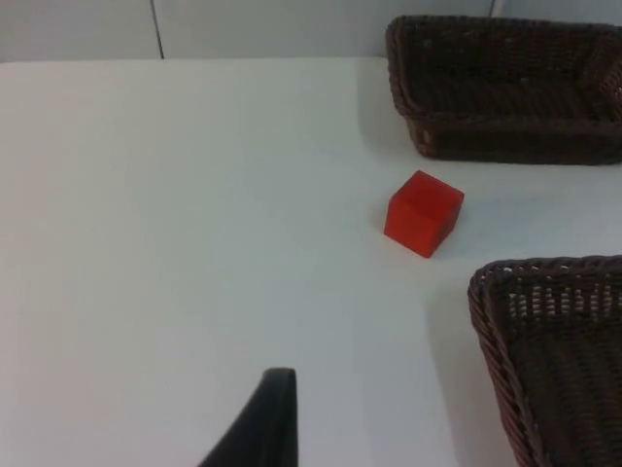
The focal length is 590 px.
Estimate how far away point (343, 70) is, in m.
0.73
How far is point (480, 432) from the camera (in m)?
0.44
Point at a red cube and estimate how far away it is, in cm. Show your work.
Location: (425, 213)
Edges: (404, 246), (438, 180)
Size in pixels = sqrt((438 - 404)^2 + (246 - 180)^2) = 74 px
Real size: about 6.6 cm
Depth = focal length * real size / size in pixels = 590 * 6.6 / 74 = 52.6 cm
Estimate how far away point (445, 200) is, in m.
0.52
